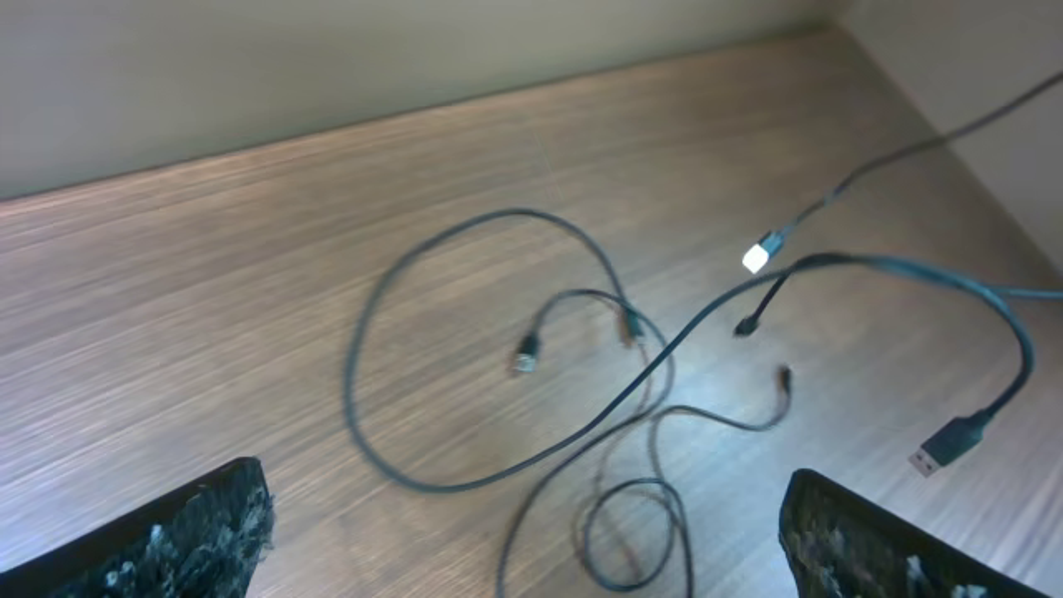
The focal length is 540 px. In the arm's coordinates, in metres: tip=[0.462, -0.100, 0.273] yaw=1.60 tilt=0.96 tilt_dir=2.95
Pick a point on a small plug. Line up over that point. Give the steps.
Small plug: pixel (525, 359)
Spot straight below the gripper: (398, 549)
Gap right in the image ≈ 0.082 m
Gap up in the image ≈ 0.136 m
Image right, in the arm's axes = (cos(yaw), sin(yaw)) = (cos(1.60), sin(1.60)) = (-0.029, 1.000)
Image up, in the arm's axes = (-sin(yaw), cos(yaw)) = (-1.000, -0.029)
Move = gap right × image right + gap up × image up = 0.082 × (-0.029, 1.000) + 0.136 × (-1.000, -0.029) = (-0.138, 0.078) m
Goal = tip + move = (0.462, -0.100) + (-0.138, 0.078) = (0.324, -0.022) m
Length of the move = √((-0.138)² + 0.078²) = 0.159 m
Lined up already (within 0.02 m)? 0.159 ≥ 0.02, so no
